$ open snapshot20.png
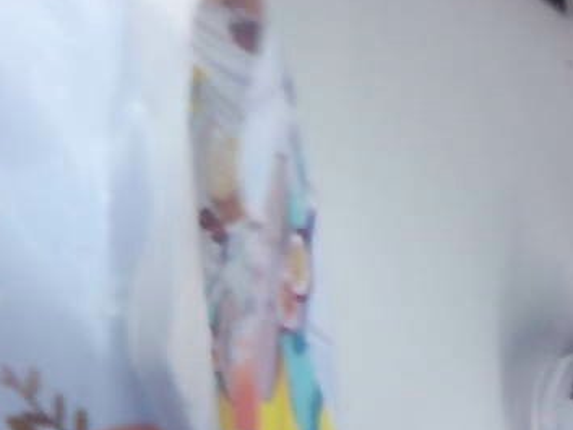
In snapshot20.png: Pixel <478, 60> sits 12.9 in from the camera.
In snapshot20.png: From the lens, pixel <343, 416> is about 8.7 in away.
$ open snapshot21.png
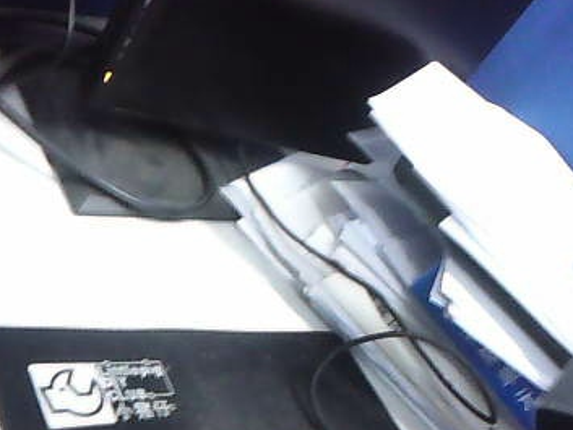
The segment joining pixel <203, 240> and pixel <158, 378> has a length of 5.5 in.
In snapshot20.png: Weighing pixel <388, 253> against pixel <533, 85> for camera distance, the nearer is pixel <388, 253>.
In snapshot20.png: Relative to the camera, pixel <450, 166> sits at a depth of 11.5 in.
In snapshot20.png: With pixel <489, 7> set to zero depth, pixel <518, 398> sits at -2.3 in.
